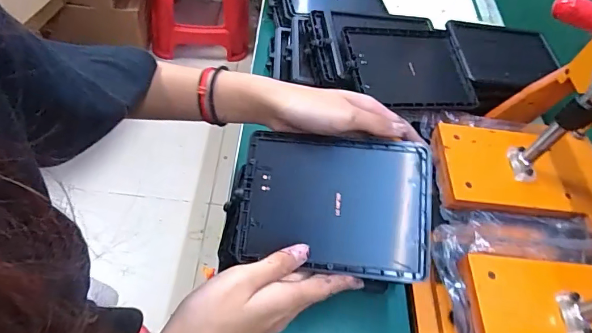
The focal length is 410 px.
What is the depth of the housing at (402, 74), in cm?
51.7
